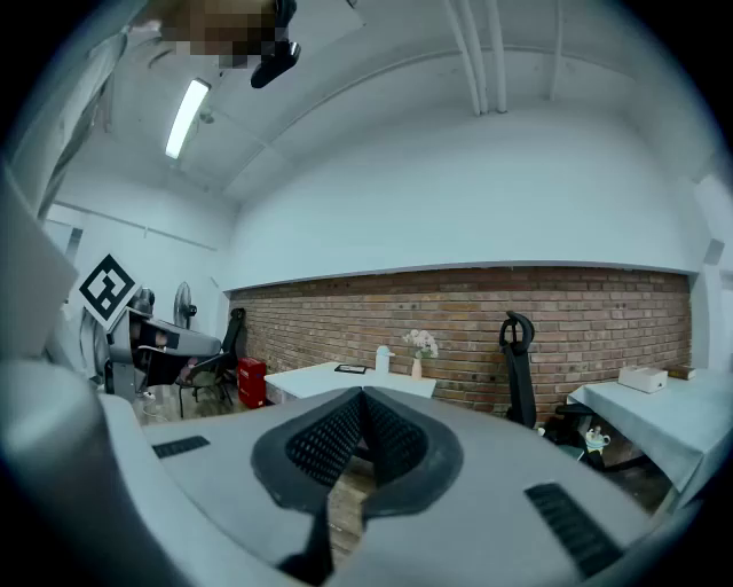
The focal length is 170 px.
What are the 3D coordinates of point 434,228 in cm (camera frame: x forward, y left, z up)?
(94.7, -39.8, 39.3)

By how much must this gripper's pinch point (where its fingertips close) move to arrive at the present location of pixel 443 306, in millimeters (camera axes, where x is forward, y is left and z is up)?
(881, -467, -16)

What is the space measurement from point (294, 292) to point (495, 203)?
1743mm

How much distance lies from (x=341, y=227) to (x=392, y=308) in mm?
730

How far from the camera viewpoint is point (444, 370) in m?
0.91

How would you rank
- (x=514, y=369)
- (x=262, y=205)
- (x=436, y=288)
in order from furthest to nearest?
(x=262, y=205) → (x=436, y=288) → (x=514, y=369)

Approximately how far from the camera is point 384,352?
1017mm

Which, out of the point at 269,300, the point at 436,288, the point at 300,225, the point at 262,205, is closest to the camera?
the point at 436,288

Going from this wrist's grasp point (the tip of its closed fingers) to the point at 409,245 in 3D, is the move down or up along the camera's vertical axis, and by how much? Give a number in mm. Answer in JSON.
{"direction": "up", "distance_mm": 350}

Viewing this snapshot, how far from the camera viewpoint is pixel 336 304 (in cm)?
136.4

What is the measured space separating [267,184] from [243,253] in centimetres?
119.8

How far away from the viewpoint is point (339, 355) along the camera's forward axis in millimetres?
1262

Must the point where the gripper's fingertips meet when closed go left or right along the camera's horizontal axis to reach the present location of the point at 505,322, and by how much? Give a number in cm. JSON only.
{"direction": "right", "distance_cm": 62.2}

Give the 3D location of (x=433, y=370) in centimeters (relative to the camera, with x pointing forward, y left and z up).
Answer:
(94.3, -39.3, -44.9)

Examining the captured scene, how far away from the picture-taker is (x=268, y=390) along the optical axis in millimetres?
1643

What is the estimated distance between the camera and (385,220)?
1114 mm

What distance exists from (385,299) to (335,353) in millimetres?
573

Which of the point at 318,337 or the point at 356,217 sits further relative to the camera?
the point at 318,337

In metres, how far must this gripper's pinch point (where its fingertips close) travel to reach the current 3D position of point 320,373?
1.00

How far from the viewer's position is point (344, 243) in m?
1.25

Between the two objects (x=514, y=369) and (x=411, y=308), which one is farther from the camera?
(x=411, y=308)

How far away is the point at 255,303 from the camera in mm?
1969

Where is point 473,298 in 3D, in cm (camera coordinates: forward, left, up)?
(91.3, -61.8, -2.0)

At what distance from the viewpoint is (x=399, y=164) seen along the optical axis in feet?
3.75

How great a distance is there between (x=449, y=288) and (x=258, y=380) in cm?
202.6

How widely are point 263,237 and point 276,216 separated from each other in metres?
0.31

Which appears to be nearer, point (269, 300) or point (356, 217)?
point (356, 217)
